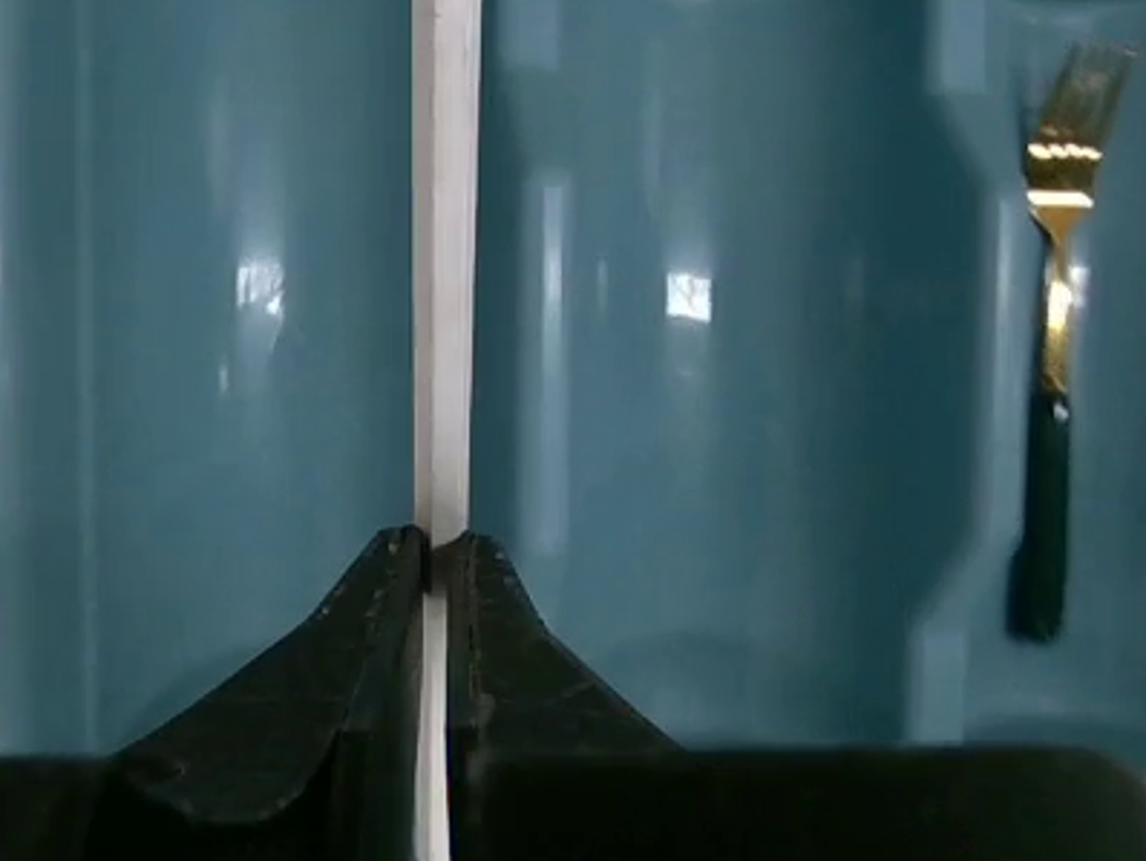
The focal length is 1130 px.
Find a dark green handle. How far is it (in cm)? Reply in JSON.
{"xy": [1035, 603], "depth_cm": 36.7}
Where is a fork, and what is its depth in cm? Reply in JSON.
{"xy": [1075, 128], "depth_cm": 35.8}
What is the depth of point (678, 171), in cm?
33.7
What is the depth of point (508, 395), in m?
0.277
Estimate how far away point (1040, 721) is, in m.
0.374
